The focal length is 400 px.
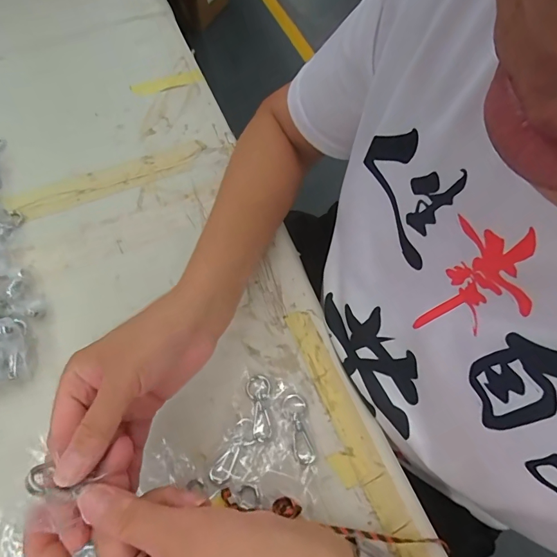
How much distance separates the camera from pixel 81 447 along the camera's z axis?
25.1 centimetres

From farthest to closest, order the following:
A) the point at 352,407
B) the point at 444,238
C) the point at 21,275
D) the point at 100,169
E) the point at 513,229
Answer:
1. the point at 100,169
2. the point at 21,275
3. the point at 352,407
4. the point at 444,238
5. the point at 513,229

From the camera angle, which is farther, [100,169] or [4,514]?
[100,169]

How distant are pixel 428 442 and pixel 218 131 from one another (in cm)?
41.2

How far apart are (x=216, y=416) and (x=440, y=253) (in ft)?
0.77

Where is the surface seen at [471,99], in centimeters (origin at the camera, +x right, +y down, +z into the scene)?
(10.3, -9.5, 21.4)

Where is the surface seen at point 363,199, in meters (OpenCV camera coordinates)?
(0.066, -0.062, 0.315)

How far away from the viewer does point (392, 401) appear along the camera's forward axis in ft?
1.10

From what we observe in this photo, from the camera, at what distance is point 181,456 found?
0.34m

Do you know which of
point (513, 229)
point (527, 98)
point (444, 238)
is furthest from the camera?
point (444, 238)

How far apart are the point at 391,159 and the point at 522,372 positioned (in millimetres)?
154

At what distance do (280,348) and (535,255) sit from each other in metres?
0.24

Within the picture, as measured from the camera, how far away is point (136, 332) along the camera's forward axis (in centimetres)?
27.7

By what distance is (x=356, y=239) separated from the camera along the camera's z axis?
1.090 ft

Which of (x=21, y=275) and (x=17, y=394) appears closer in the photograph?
(x=17, y=394)

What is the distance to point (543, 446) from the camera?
0.21m

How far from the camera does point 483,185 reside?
22.1 cm

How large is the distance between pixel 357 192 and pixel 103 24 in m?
0.53

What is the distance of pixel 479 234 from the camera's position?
0.769 ft

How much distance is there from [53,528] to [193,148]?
399 millimetres

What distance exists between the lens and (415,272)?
0.959ft

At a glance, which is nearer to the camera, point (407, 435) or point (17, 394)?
point (407, 435)

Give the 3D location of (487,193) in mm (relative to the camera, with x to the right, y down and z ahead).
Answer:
(114, -46, 220)
